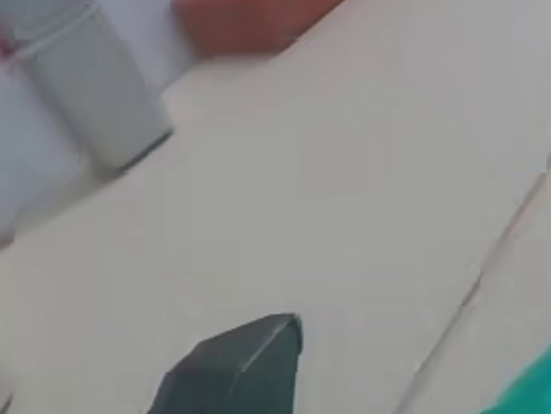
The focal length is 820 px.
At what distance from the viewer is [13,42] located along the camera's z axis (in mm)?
569

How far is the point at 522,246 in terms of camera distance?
31.7 cm

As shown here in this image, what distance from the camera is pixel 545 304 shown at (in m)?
0.280

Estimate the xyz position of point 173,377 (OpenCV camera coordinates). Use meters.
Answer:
(-0.010, 0.016, 0.079)

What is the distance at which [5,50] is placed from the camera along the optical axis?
57.3 centimetres

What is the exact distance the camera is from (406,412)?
26.7 centimetres

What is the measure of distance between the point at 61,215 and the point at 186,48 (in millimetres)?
174

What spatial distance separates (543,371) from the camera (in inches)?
9.74

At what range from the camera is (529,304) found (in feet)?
0.933

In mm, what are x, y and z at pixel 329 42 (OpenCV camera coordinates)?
(42, -126, 642)

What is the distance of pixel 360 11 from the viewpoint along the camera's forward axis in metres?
0.672

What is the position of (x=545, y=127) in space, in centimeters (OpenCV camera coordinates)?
(12.9, -3.8, 38.3)

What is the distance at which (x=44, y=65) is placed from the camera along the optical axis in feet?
1.853
